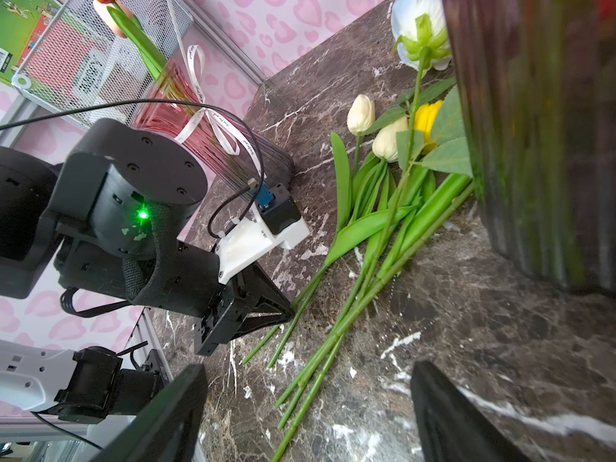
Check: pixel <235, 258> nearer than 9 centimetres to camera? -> no
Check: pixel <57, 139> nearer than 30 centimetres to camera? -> no
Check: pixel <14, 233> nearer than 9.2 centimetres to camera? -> no
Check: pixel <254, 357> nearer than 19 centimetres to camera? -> no
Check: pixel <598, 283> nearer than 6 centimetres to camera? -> no
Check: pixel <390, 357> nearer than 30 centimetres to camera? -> yes
